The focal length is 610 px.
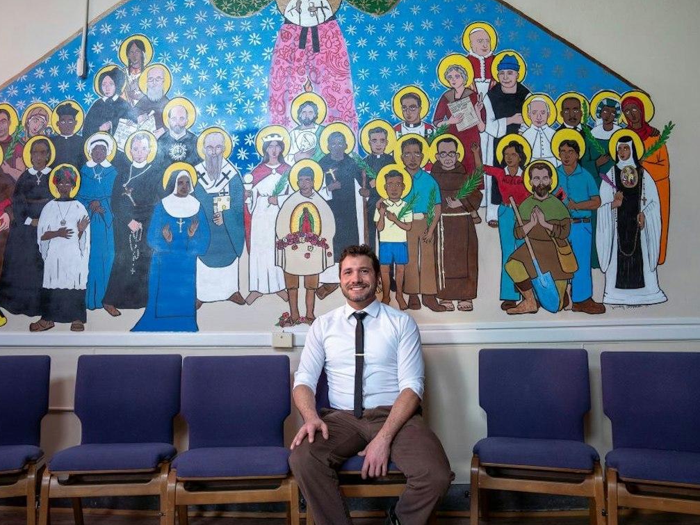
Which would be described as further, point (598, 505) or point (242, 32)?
point (242, 32)

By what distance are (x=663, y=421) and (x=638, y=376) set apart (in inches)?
9.7

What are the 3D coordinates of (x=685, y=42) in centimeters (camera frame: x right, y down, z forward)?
(210, -138, 388)

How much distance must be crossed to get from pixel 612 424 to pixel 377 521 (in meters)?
1.42

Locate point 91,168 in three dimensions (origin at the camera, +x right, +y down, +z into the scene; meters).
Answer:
(-1.65, -0.60, 3.87)

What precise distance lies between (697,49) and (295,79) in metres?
2.52

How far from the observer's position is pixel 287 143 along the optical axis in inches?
150

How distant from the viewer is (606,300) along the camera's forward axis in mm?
3754

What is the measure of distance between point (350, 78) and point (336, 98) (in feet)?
0.53

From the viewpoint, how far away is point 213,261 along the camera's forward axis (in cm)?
379

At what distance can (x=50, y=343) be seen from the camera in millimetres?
3792

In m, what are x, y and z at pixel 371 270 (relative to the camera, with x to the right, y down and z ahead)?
(0.11, 0.04, 3.32)

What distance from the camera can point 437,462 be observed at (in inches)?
114

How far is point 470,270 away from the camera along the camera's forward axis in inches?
148

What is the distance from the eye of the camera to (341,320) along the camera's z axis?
337 centimetres

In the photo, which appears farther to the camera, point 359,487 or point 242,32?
point 242,32

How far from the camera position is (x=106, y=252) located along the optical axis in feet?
12.5

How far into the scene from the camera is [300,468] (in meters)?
2.86

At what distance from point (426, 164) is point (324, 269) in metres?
0.90

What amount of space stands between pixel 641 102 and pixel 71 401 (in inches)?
158
